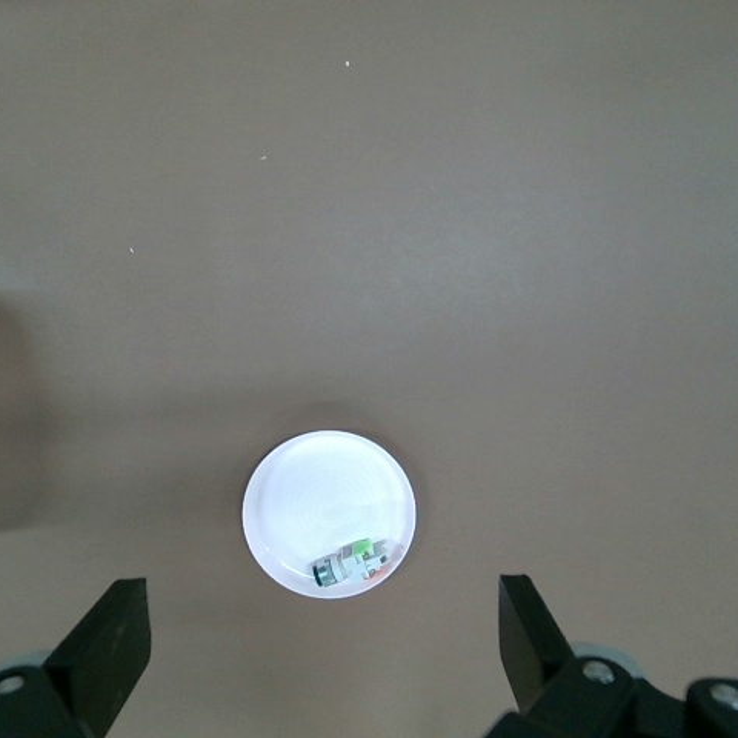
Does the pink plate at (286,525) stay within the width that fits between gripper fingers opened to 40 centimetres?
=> yep
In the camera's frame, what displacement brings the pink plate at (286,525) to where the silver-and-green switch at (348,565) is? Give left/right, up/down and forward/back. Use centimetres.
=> right 6.7 centimetres, then down 3.8 centimetres, then back 1.8 centimetres
